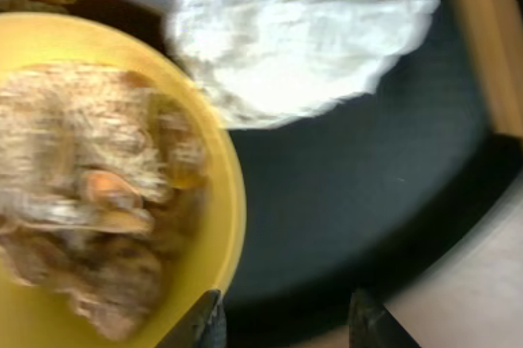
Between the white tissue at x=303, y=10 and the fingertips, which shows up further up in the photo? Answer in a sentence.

In the photo, the white tissue at x=303, y=10 appears further up.

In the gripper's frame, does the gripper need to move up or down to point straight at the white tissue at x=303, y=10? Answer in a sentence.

To aim directly at the white tissue at x=303, y=10, the end effector must shift, in its own frame, up.

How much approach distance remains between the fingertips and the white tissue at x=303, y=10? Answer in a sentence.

Depth-wise, along the approach, the white tissue at x=303, y=10 lies in front of the fingers by 2.2 in.

